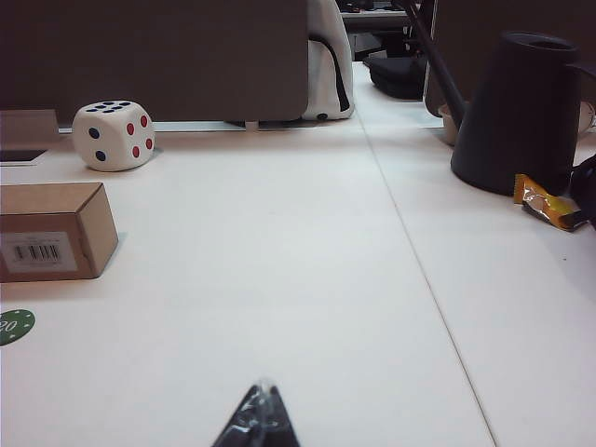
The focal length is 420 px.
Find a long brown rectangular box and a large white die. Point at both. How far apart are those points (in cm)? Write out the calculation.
Long brown rectangular box: at (59, 235), depth ≈ 36.0 cm
Large white die: at (113, 130), depth ≈ 56.7 cm
Offset in the image plane ≈ 14.1 cm
Depth offset = 56.7 - 36.0 = 20.7 cm
Straight-line distance = sqrt(offset in the image plane^2 + depth offset^2) = sqrt(14.1^2 + 20.7^2) = 25.0 cm
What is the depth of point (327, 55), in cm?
75.6
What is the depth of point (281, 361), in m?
0.296
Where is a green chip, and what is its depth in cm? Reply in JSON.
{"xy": [17, 323], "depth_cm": 33.0}
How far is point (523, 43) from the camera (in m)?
0.473
